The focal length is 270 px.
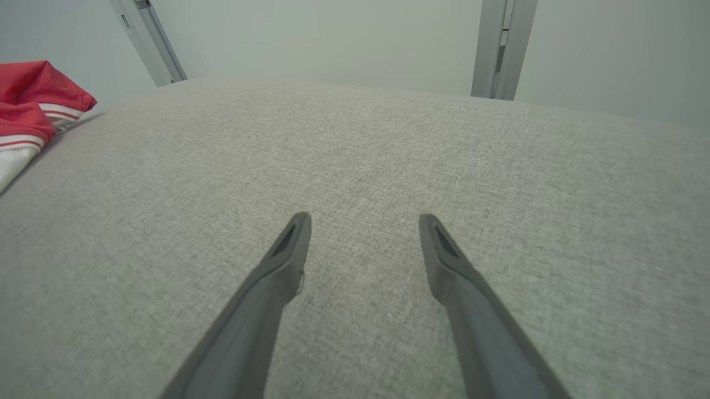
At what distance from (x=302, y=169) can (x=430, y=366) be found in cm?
12.5

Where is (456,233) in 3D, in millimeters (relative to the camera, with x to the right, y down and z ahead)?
(44, 15, 118)

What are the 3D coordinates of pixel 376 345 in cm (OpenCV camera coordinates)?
(0.7, 4.8, 8.9)

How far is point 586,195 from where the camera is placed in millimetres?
127

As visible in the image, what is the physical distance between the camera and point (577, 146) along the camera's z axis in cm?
16.1

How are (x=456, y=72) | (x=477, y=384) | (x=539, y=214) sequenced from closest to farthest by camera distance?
1. (x=477, y=384)
2. (x=539, y=214)
3. (x=456, y=72)

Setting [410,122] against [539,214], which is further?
[410,122]

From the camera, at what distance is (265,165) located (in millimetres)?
180

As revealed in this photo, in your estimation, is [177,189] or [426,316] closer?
[426,316]

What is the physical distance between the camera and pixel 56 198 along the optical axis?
7.74 inches

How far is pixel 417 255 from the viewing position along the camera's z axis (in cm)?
11.2

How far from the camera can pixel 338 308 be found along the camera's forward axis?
10.0 centimetres

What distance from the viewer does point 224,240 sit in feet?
0.44

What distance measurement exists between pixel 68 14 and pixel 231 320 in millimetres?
1016

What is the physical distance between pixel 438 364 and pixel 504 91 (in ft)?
1.75

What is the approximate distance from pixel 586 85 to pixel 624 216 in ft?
1.42

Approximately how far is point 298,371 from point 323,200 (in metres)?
0.08

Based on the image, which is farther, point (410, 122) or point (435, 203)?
point (410, 122)

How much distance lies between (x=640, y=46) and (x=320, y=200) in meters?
0.51

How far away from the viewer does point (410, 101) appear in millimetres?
244

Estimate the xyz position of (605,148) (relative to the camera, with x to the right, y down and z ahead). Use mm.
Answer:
(147, -29, 156)

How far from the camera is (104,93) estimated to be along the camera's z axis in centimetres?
73.7

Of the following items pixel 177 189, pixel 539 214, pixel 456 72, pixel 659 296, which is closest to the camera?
pixel 659 296
